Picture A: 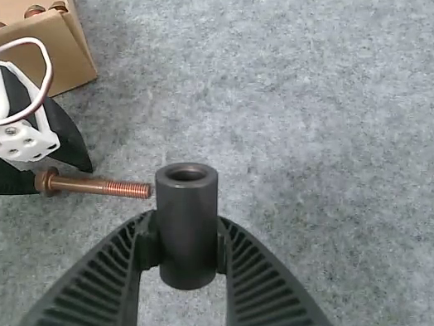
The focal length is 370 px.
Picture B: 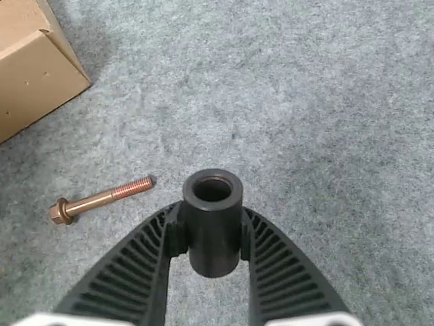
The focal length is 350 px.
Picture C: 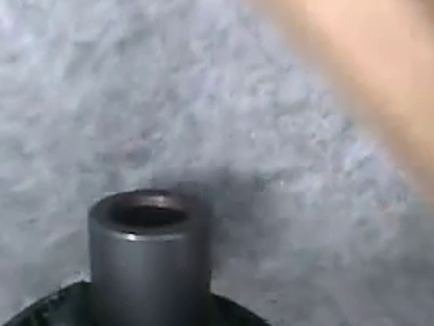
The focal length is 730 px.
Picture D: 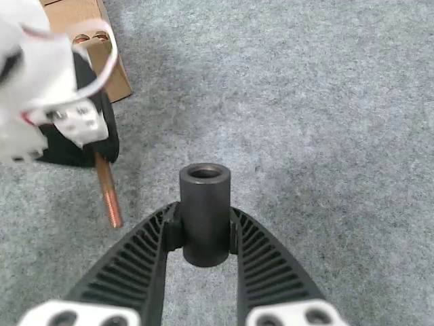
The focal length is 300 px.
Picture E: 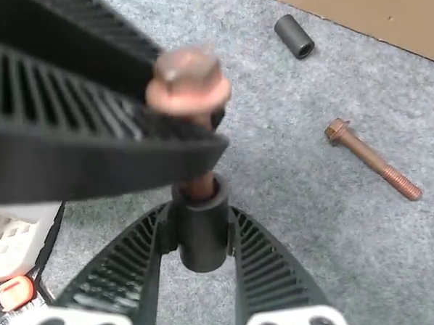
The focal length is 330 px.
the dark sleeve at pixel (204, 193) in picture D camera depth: 113mm.
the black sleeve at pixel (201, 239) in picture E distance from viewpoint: 115mm.
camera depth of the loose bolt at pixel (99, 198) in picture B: 261mm.
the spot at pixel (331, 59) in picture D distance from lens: 291mm.
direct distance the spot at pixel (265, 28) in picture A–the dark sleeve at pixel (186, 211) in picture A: 229mm.
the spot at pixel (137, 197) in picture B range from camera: 265mm.
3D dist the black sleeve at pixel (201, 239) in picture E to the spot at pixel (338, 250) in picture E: 134mm.
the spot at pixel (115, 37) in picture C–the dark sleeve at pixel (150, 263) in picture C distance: 37mm.
